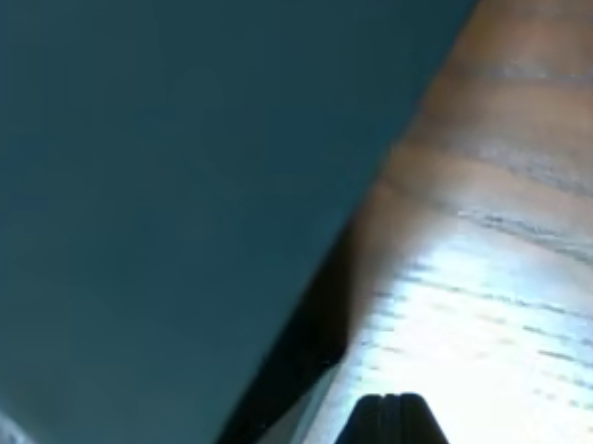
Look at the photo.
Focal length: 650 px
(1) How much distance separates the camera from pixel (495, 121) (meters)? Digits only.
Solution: 0.150
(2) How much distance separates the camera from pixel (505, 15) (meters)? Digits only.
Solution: 0.143
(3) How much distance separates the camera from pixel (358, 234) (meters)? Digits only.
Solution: 0.175
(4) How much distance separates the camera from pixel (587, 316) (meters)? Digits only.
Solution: 0.150
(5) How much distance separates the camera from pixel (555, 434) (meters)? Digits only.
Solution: 0.162
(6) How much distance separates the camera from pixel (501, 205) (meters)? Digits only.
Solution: 0.154
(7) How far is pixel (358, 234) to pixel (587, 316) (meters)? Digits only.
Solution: 0.062
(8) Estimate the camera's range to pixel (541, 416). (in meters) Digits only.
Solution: 0.163
